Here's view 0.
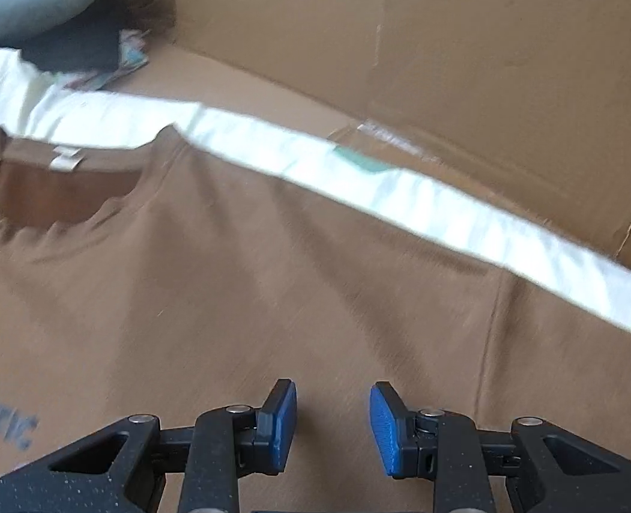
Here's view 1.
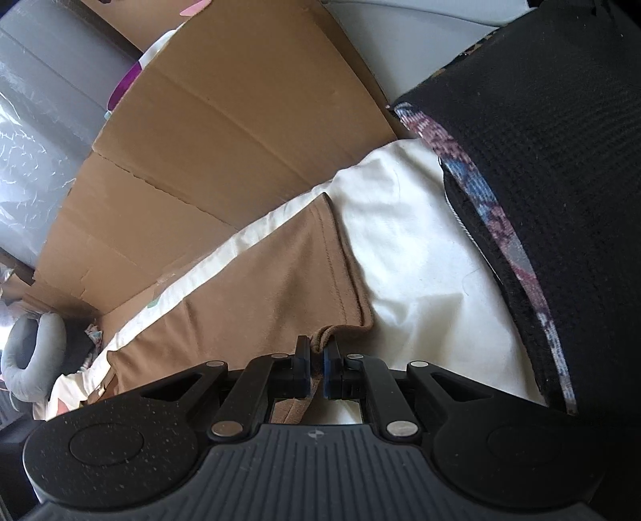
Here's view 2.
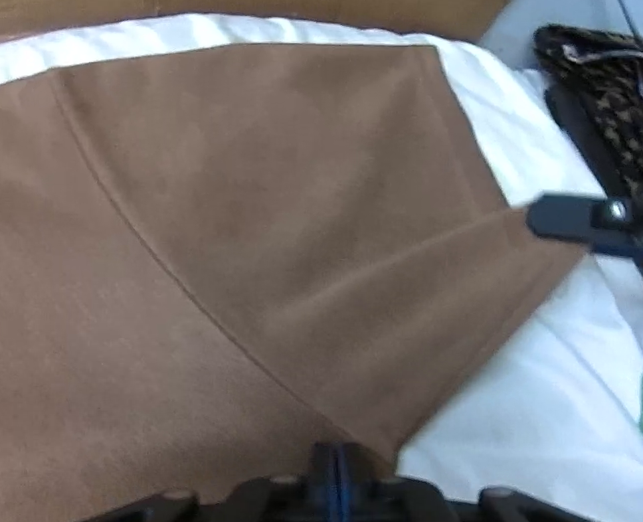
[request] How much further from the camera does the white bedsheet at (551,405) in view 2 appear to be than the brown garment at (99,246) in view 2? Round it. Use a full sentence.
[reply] Measured from the camera, the white bedsheet at (551,405) in view 2 sits behind the brown garment at (99,246) in view 2 by 3 centimeters.
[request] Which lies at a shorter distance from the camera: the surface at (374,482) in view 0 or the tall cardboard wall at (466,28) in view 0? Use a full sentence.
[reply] Of the surface at (374,482) in view 0 and the tall cardboard wall at (466,28) in view 0, the camera is closer to the surface at (374,482) in view 0.
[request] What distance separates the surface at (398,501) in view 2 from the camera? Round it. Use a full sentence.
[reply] The distance between the lens and the surface at (398,501) in view 2 is 9 centimeters.
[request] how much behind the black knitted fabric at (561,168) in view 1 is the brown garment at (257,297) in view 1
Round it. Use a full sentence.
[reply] Seen from the camera, the brown garment at (257,297) in view 1 lies further off than the black knitted fabric at (561,168) in view 1 by about 20 centimeters.
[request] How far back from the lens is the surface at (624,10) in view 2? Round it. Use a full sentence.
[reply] The surface at (624,10) in view 2 appears at a camera distance of 33 centimeters.
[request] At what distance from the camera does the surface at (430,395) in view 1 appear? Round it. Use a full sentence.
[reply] From the lens, the surface at (430,395) in view 1 is about 7 centimeters away.
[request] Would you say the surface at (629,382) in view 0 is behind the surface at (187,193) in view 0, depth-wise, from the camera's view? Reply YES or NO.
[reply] NO
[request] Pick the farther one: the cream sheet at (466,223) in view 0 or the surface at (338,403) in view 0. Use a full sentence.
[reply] Of the cream sheet at (466,223) in view 0 and the surface at (338,403) in view 0, the one farther from the camera is the cream sheet at (466,223) in view 0.
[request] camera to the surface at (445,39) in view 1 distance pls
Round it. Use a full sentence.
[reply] Seen from the camera, the surface at (445,39) in view 1 lies at a depth of 19 centimeters.
